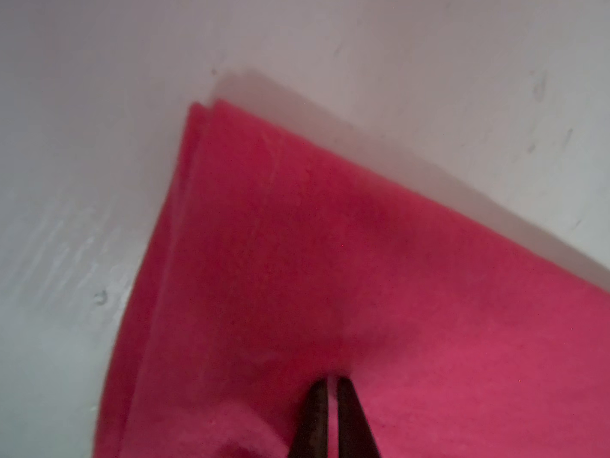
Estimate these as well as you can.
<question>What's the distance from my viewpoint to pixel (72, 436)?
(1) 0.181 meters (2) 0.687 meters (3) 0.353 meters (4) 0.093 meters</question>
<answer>4</answer>
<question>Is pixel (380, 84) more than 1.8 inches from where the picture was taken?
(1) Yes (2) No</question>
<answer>1</answer>
